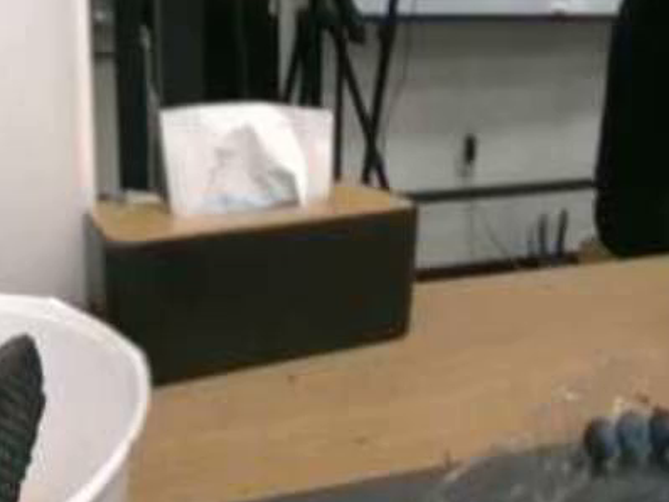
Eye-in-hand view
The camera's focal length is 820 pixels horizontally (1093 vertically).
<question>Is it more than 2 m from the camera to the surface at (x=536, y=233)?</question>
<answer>yes</answer>
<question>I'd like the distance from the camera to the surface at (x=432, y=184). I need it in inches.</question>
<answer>roughly 112.8 in</answer>
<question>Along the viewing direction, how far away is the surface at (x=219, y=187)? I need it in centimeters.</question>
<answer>roughly 57.8 cm</answer>
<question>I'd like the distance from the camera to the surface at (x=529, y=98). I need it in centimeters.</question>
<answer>roughly 289.8 cm</answer>
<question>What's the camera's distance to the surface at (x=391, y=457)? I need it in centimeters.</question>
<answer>roughly 46.9 cm</answer>
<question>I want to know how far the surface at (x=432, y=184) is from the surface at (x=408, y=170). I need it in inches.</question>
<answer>roughly 3.9 in</answer>
